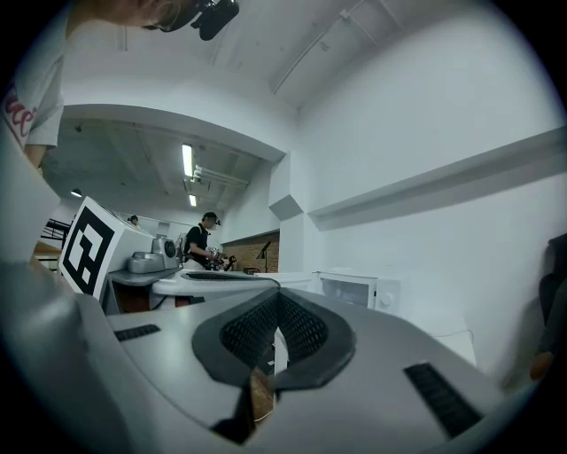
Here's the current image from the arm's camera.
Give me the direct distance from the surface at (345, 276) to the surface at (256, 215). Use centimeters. Straight line: 204.4 centimeters.
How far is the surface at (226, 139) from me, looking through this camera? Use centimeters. It's about 113.7 centimeters away.
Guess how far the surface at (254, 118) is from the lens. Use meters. 1.195 meters or so.
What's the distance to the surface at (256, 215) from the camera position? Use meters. Depth: 2.428 meters.
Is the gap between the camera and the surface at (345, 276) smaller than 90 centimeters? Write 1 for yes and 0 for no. 1
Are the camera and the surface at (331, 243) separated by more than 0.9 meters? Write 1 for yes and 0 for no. 1
